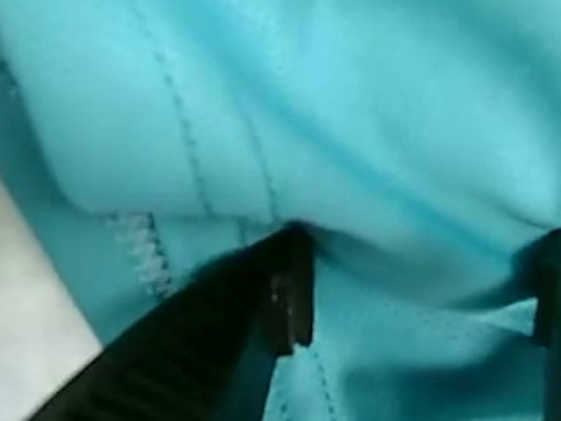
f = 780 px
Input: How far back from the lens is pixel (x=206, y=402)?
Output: Its depth is about 3.8 in.
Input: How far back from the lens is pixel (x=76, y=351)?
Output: Its depth is about 5.2 in.
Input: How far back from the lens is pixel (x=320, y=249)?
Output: Its depth is about 5.1 in.
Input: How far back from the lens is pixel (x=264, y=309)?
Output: Its depth is about 4.5 in.
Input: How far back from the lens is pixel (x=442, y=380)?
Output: Its depth is about 5.4 in.
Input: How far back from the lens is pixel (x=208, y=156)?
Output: Its depth is about 4.5 in.
